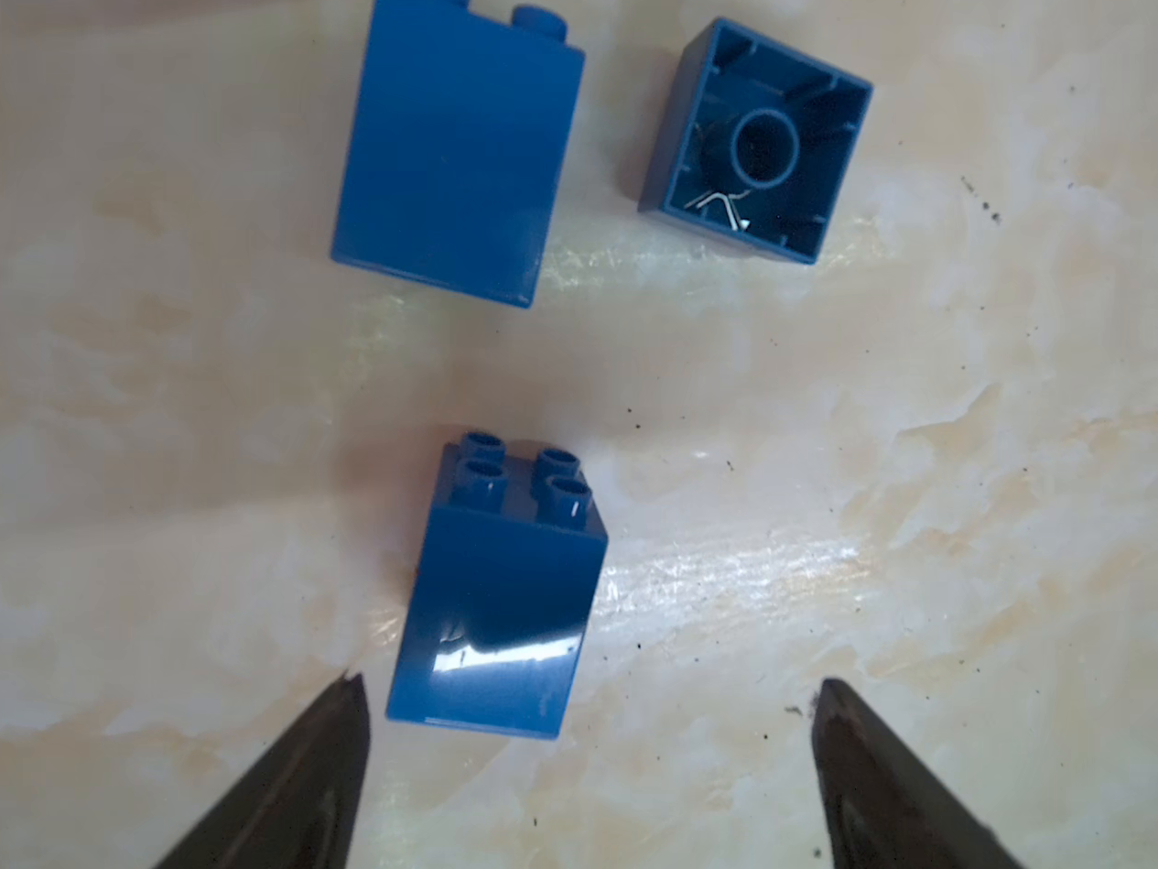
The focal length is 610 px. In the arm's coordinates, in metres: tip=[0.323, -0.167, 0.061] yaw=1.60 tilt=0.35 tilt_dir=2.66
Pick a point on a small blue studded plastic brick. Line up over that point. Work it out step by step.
Small blue studded plastic brick: pixel (500, 620)
Spot straight below the gripper: (578, 648)
Error right in the image ≈ -0.014 m
Error up in the image ≈ 0.006 m
Image right, in the arm's axes = (cos(yaw), sin(yaw)) = (cos(1.60), sin(1.60)) = (-0.029, 1.000)
Image up, in the arm's axes = (-sin(yaw), cos(yaw)) = (-1.000, -0.029)
Move = error right × image right + error up × image up = -0.014 × (-0.029, 1.000) + 0.006 × (-1.000, -0.029) = (-0.006, -0.014) m
New position = tip + move = (0.323, -0.167) + (-0.006, -0.014) = (0.317, -0.181) m
Length of the move = √((-0.006)² + (-0.014)²) = 0.015 m
Lined up before moving (within 0.02 m)? 0.015 < 0.02, so yes
